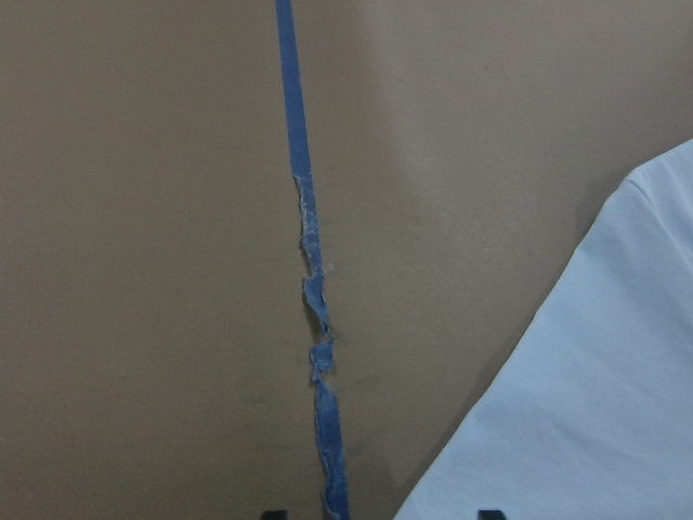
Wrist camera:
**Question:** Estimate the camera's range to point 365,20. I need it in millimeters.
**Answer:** Around 323 millimeters.

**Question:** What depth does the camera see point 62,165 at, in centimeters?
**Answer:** Around 24.1 centimeters.

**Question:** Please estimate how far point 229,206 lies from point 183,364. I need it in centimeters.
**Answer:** Around 7.9 centimeters.

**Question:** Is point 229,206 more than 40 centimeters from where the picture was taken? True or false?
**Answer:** False.

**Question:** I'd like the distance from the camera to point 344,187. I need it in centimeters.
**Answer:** Around 25.2 centimeters.

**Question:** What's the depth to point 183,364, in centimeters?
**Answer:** Around 19.9 centimeters.

